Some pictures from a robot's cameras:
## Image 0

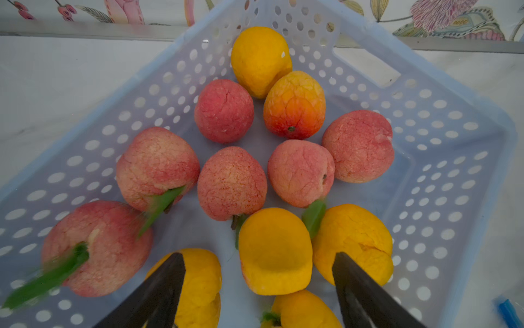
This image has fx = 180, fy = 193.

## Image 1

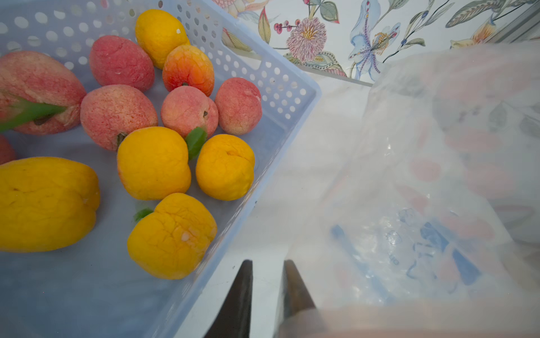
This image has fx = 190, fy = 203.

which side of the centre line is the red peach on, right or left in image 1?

left

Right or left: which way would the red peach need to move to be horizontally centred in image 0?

left

